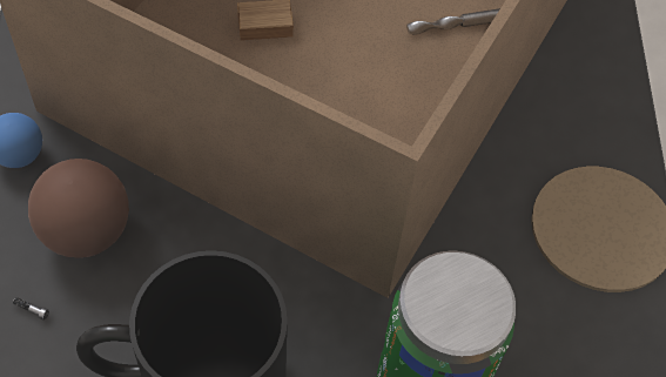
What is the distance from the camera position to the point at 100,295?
0.685m

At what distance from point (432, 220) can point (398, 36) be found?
0.170m

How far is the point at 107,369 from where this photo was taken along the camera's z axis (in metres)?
0.620

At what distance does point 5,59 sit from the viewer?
0.785m

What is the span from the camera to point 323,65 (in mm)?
792

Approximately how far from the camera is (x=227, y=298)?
25.09 inches

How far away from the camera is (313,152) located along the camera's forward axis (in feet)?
1.962

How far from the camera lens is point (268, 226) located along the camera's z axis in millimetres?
705

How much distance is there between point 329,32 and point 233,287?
0.886ft

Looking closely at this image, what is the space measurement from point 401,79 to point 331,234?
0.176 meters

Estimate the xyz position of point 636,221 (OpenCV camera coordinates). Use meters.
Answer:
(0.213, 0.023, 0.731)

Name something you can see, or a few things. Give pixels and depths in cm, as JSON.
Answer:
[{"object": "ball", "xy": [13, 140], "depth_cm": 70.3}, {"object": "coaster", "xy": [603, 229], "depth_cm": 72.6}, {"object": "mug", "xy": [203, 348], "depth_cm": 66.4}, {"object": "jar", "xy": [443, 344], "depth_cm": 52.8}]

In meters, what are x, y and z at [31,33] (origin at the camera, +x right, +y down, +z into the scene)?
(-0.200, -0.103, 0.668)

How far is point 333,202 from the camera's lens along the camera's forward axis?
63.2 cm

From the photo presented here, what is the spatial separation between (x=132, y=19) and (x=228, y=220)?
0.182 metres
